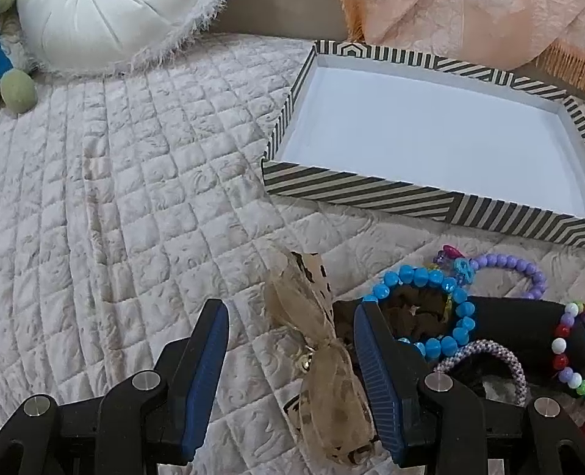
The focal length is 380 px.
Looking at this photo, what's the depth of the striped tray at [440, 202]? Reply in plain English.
The striped tray at [440, 202] sits about 25.7 centimetres away.

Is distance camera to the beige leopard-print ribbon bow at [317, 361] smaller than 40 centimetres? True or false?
true

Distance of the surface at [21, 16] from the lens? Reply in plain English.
41.0 centimetres.

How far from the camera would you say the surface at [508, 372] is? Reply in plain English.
About 18.5 centimetres.

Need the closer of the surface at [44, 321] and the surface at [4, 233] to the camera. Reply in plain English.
Pretty sure it's the surface at [44, 321].

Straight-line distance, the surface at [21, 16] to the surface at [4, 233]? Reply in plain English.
40.7 centimetres or so.

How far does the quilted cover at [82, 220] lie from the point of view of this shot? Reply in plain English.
It's about 28.5 centimetres away.

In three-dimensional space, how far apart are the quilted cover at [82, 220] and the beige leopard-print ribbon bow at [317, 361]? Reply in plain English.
It comes to 23.0 centimetres.

